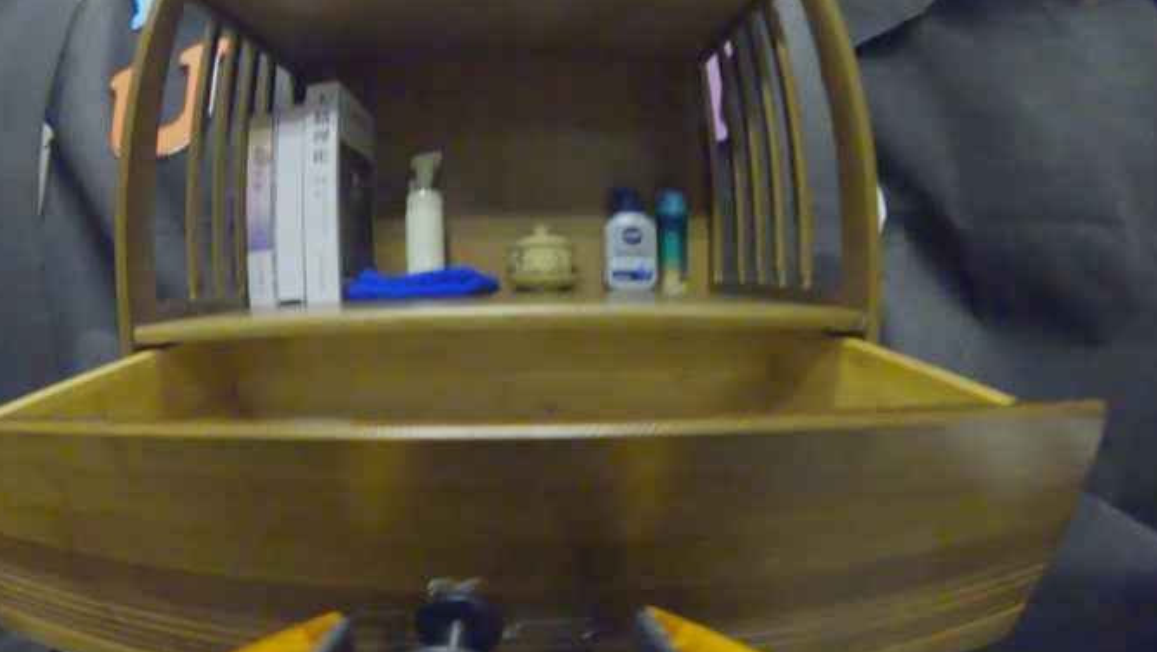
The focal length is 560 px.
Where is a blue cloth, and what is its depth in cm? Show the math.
Location: (454, 280)
Opposite edges: (348, 286), (495, 280)
Size in pixels = √((495 − 348)² + (286 − 280)²) = 147 px
Real size ≈ 14.8 cm
Depth = focal length × real size / size in pixels = 560 × 14.8 / 147 = 56.4 cm
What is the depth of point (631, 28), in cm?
48.6
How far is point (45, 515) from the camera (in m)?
0.161
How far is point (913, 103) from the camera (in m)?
0.581
